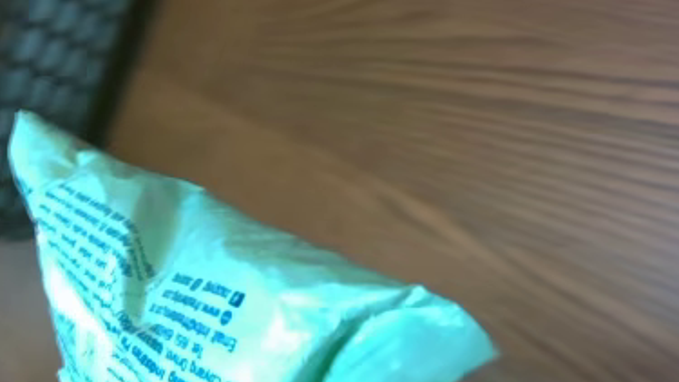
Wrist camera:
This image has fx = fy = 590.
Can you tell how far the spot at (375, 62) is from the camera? Approximately 17.2 inches.
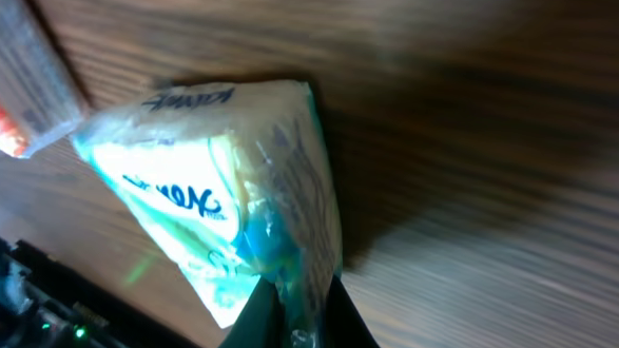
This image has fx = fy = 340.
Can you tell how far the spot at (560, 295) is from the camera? Approximately 2.9 inches.
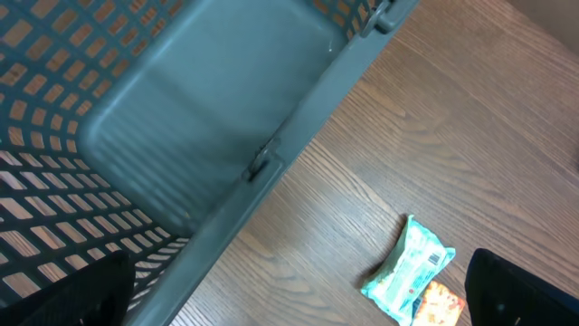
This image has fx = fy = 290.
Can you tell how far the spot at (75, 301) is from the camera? Approximately 2.8 inches.
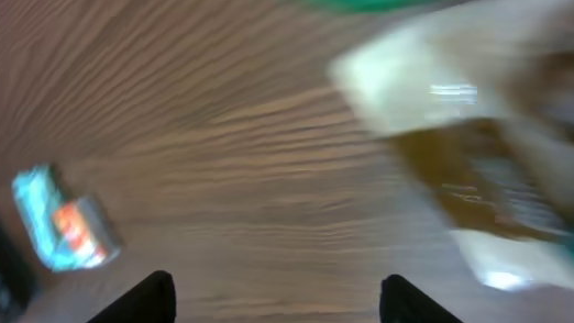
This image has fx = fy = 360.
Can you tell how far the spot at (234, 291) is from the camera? Approximately 13.0 inches.
